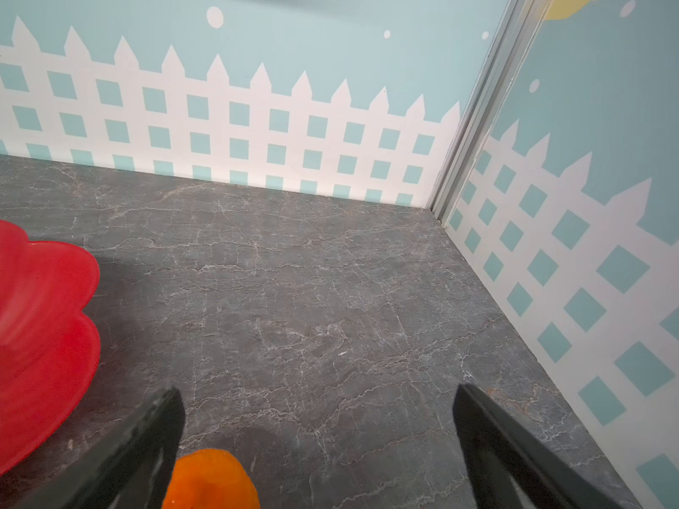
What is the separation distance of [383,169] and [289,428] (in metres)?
0.407

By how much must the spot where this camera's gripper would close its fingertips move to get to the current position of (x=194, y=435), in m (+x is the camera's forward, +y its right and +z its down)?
(0.081, -0.084, 0.060)

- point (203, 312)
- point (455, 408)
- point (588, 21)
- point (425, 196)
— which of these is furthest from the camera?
point (425, 196)

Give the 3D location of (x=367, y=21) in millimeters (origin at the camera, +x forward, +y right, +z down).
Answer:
(376, 36, -294)

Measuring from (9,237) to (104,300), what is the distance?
7.6cm

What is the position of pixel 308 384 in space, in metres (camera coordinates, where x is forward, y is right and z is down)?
(0.221, -0.025, 0.093)

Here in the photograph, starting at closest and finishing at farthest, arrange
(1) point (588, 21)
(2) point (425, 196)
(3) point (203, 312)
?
(3) point (203, 312) → (1) point (588, 21) → (2) point (425, 196)

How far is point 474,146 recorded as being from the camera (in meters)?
0.466

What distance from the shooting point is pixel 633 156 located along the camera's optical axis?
0.273m

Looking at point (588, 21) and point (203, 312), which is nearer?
point (203, 312)

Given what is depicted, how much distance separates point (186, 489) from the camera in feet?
0.413

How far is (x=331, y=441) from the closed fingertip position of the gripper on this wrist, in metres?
0.122

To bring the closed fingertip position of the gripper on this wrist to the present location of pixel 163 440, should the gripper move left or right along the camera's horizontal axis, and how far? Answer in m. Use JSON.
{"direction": "left", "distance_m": 0.044}

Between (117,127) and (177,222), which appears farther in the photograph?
(117,127)

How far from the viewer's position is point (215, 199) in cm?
38.4

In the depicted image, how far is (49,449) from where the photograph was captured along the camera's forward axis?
0.153m

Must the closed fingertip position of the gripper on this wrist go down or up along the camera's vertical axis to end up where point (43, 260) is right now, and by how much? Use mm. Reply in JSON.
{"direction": "up", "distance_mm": 43}

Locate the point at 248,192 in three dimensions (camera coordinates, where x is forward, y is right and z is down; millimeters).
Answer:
(419, -139, -89)

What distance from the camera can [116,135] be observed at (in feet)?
1.329

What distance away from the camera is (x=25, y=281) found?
0.629 ft

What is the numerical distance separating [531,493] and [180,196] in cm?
42.0

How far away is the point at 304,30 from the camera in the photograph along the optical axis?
1.214 feet

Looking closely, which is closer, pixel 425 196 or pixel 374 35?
pixel 374 35

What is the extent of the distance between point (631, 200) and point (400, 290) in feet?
0.707

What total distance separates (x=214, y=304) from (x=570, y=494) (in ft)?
0.824

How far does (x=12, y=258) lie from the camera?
0.636 ft

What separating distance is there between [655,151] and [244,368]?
0.378 m
